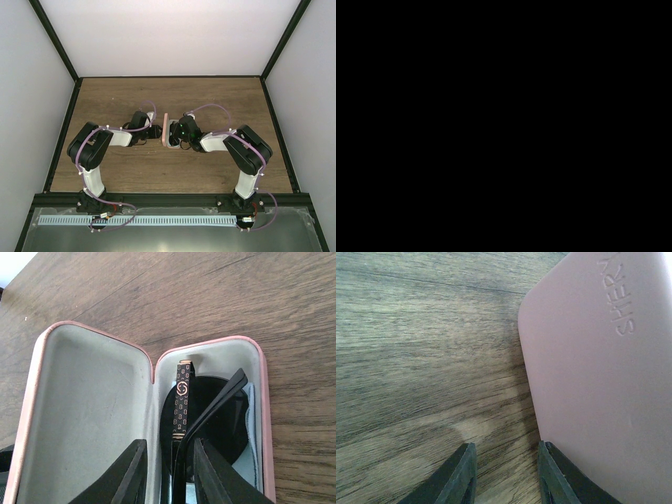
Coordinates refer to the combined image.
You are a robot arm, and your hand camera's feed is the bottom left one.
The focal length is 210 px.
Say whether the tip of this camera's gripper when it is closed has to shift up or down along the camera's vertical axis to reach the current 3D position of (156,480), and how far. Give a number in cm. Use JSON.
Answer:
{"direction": "down", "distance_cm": 2.6}

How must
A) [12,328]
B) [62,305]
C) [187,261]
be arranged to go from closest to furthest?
[187,261], [62,305], [12,328]

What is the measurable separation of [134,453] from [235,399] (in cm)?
6.0

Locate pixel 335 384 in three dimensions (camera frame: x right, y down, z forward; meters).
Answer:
(0.079, 0.003, 0.094)

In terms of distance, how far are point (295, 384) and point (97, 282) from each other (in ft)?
0.793

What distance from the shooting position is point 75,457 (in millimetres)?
101

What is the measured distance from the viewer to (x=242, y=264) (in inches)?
5.39

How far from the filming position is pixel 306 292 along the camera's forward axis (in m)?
0.110

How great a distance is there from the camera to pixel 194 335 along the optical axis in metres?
0.147

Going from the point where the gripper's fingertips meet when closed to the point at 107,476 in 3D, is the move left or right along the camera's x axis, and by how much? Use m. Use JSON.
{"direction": "left", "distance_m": 0.020}

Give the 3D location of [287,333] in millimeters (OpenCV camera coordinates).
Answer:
(66, -24, 111)

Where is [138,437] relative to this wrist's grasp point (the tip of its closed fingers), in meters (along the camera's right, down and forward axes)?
(-0.020, 0.004, 0.035)

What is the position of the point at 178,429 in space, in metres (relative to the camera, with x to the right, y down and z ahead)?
(0.006, 0.026, 0.104)

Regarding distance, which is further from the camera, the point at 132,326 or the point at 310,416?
the point at 132,326

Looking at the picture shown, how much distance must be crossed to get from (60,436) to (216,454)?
72 millimetres

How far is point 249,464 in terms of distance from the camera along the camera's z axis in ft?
0.332

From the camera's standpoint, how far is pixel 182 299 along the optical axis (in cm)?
16.2

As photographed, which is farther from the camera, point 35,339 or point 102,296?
point 35,339

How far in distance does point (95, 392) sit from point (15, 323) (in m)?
0.429

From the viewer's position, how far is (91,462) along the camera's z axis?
0.352ft

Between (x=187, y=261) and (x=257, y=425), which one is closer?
(x=257, y=425)

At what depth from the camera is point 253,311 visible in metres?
0.125

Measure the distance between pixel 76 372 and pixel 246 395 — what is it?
3.52 inches

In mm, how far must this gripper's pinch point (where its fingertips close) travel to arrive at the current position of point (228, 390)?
40

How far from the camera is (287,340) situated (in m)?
0.110

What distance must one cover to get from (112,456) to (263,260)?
0.498ft

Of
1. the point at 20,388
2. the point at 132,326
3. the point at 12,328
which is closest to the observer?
the point at 132,326
